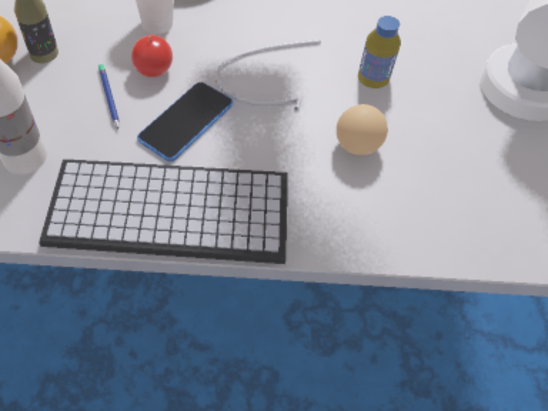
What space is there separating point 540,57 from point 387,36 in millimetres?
191

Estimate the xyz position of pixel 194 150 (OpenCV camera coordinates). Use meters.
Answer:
(-0.109, -0.076, 0.824)

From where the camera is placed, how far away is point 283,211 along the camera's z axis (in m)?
0.763

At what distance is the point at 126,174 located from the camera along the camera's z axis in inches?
30.46

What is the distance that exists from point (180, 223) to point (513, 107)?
0.490m

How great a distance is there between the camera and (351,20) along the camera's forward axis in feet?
3.248

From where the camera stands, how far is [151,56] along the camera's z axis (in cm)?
85.1

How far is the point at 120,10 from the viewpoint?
3.200 feet

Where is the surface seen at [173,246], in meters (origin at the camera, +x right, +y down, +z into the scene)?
(-0.122, 0.049, 0.725)

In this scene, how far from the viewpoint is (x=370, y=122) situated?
0.787 metres

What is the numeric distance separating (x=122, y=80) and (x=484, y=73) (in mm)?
528

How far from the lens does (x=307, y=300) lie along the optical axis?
1732 millimetres

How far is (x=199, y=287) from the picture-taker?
172.7cm

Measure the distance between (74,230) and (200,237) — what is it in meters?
0.155
